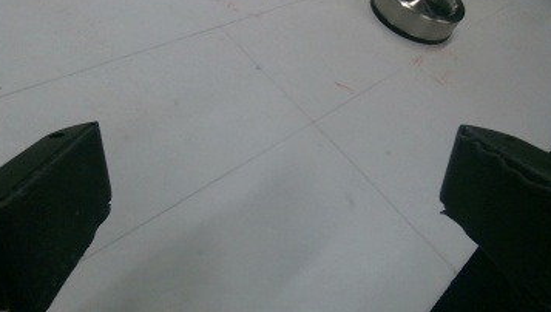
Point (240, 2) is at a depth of 24.2 cm.
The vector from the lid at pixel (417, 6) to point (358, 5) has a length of 4.5 cm.
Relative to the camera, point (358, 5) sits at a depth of 28.3 cm.
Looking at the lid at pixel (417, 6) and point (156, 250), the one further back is the lid at pixel (417, 6).
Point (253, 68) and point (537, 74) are 25.5 cm apart.
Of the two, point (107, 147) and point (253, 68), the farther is point (253, 68).
